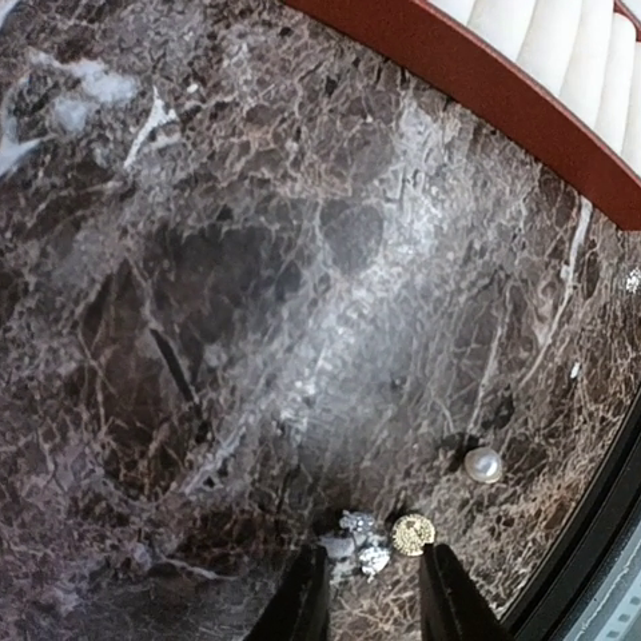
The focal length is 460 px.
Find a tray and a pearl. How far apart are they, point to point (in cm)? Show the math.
Tray: at (524, 100), depth: about 9.9 cm
Pearl: at (484, 462), depth: about 11.7 cm
Offset in the image plane: about 9.2 cm
Depth offset = 11.7 - 9.9 = 1.8 cm
Straight-line distance = sqrt(offset in the image plane^2 + depth offset^2) = sqrt(9.2^2 + 1.8^2) = 9.4 cm
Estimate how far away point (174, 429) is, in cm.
9.0
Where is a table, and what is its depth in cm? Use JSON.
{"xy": [218, 267], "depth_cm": 9.1}
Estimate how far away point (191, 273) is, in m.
0.09
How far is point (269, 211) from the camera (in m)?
0.09
